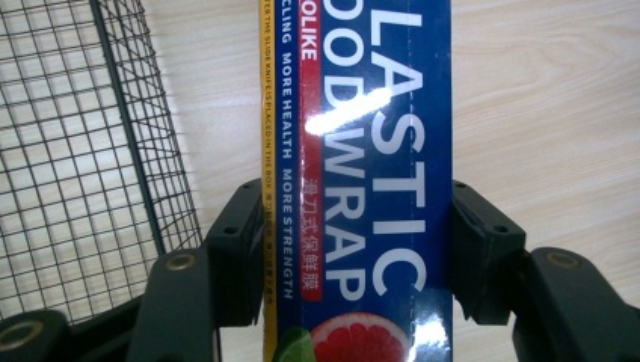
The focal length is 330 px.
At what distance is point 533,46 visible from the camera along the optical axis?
0.243 metres

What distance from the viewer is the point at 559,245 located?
25.9 centimetres

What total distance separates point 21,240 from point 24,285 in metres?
0.029

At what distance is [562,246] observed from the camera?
259 millimetres

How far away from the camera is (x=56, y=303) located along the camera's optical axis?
0.209m

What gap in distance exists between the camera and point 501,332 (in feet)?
0.839

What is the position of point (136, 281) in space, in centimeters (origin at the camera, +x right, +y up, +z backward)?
(-12.1, -6.7, -21.6)

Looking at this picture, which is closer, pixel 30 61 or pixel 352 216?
pixel 352 216

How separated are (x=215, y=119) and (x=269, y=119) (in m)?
0.158

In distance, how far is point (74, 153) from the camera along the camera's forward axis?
0.204 metres

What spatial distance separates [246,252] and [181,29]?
0.640 ft

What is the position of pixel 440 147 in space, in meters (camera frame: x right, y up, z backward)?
(0.028, 0.008, -0.075)

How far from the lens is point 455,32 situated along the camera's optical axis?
233mm

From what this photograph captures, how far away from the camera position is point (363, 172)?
0.071 m

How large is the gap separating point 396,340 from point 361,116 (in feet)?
0.164

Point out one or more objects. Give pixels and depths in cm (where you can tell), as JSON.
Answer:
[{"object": "box", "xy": [363, 150], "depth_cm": 7.1}, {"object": "black wire basket", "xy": [68, 150]}]

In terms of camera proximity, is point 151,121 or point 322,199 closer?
point 322,199
